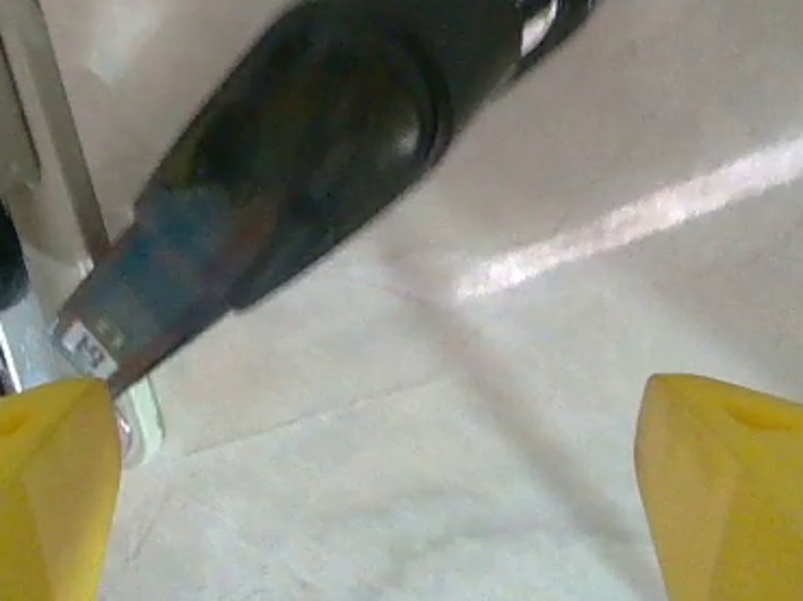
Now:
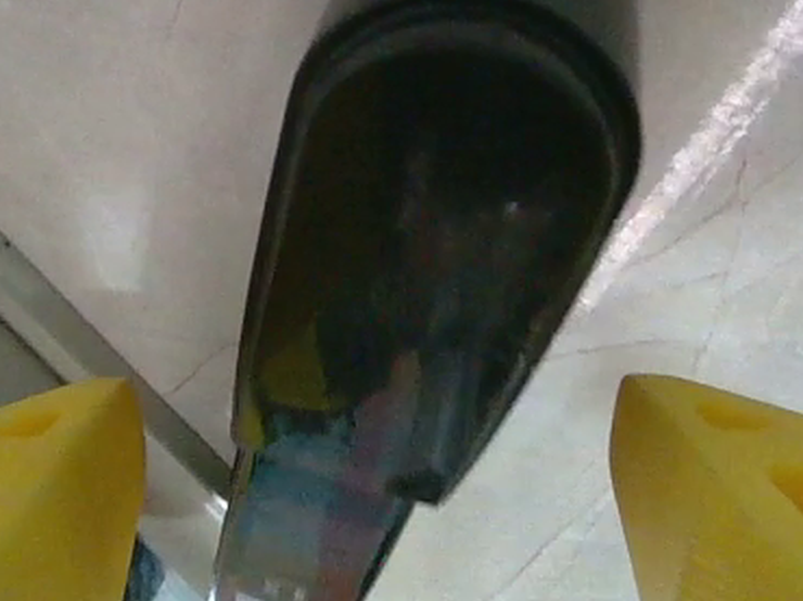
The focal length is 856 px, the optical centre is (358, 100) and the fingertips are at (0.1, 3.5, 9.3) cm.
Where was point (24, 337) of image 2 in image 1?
[14, 73]
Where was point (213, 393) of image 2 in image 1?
[125, 185]
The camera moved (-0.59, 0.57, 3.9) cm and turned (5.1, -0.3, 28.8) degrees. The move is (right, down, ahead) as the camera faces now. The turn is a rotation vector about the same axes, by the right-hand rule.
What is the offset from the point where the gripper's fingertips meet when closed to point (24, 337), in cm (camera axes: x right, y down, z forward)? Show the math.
In image 1: (14, 73)
Lens distortion: small
Without the rotation = (14, 73) rotated by (-5.1, 0.3, -28.8) degrees = (64, 316)
Shift in x = 64 - 24 = 40 px
Pixels from centre = 64 - 358 = -294 px
Depth = (focal length * move right - pixels from centre * move ahead) / shift = (856 * (-0.59) - (-294) * 3.9) / 40 = (-505.04 - (-1146.6)) / 40 = 641.56 / 40 = 16.0 cm
Right of the camera = (x - centre x) * depth / focal length = (24 - 358) * 16.0 / 856 = -6.2 cm
Down from the camera = (y - centre y) * depth / focal length = (337 - 100) * 16.0 / 856 = 4.4 cm
Offset = (right, down, depth) - fingertips = (-6.2, 4.4, 16.0) - (0.1, 3.5, 9.3) = (-6.3, 0.9, 6.7) cm
Is that point where the fingertips would close? no
